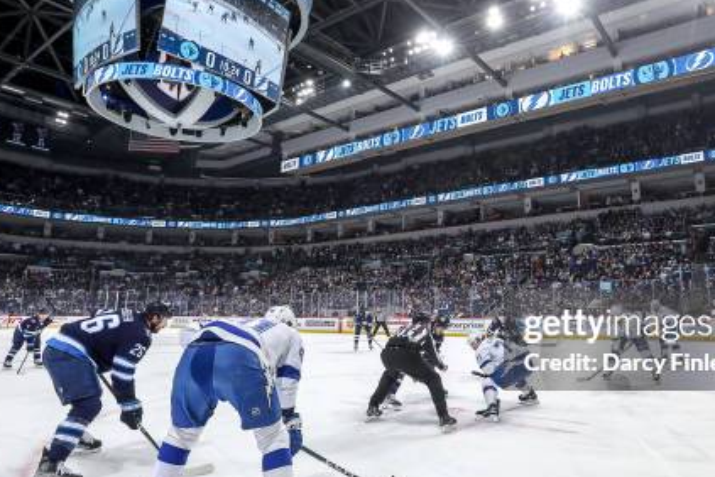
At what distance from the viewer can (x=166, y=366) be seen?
1247 centimetres

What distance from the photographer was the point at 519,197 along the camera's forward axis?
2902 centimetres

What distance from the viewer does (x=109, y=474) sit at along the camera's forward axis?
4.46m

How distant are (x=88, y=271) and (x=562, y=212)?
3164 cm

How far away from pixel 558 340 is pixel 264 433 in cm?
917

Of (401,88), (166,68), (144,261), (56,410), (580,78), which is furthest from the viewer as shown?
(144,261)

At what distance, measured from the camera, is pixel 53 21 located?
64.9 feet

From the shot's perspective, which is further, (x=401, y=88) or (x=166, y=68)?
(x=401, y=88)

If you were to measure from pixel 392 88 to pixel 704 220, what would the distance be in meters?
16.4

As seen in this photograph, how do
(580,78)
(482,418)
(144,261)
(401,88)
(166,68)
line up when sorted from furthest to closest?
(144,261), (401,88), (580,78), (166,68), (482,418)

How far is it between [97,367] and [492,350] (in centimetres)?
433

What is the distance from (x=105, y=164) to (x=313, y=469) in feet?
134

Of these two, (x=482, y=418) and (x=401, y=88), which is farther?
(x=401, y=88)

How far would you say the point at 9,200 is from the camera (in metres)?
34.9

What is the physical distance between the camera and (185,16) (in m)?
10.6

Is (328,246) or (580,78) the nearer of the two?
(580,78)

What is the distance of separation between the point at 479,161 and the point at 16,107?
3043 cm

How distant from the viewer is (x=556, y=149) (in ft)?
89.2

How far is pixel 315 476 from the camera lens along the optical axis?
4168mm

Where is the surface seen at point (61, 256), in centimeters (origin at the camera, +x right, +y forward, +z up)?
(-2033, 3703, -118)

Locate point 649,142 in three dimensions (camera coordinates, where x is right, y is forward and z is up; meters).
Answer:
(14.80, 23.44, 4.82)

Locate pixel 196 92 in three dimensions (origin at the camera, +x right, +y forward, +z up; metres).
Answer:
(-3.59, 11.64, 3.33)

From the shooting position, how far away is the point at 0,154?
37.2m
